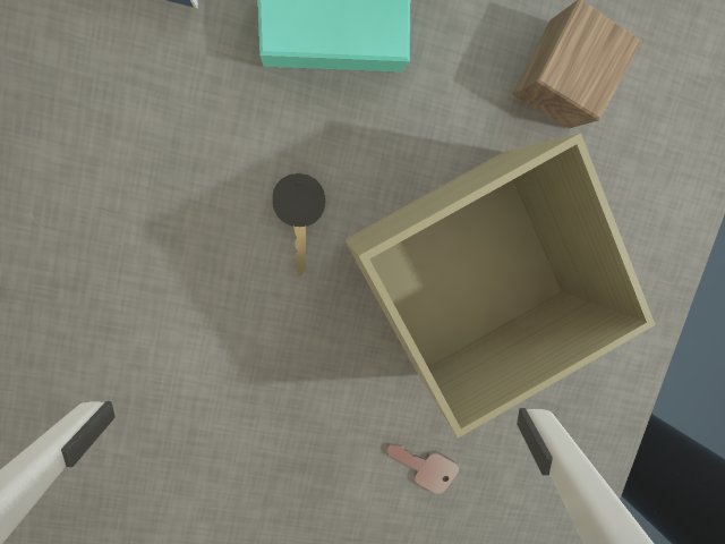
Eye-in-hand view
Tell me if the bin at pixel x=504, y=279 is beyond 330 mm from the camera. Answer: No.
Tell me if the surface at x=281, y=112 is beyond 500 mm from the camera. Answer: No.
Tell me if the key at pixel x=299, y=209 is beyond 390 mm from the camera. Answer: No.
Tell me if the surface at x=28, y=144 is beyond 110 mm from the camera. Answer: Yes.
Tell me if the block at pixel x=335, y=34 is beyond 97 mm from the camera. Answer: Yes.
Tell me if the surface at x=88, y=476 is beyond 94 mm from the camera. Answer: Yes.
